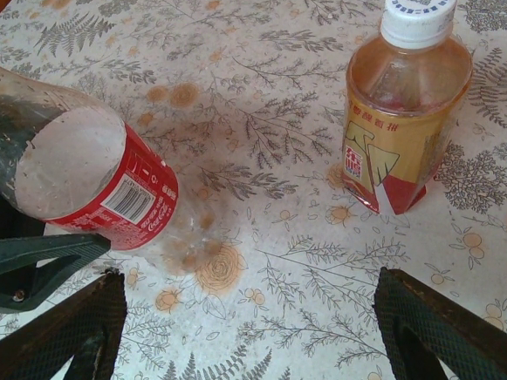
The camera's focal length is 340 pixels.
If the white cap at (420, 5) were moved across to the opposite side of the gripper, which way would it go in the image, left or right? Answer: left
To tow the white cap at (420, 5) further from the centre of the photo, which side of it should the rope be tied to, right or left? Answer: right
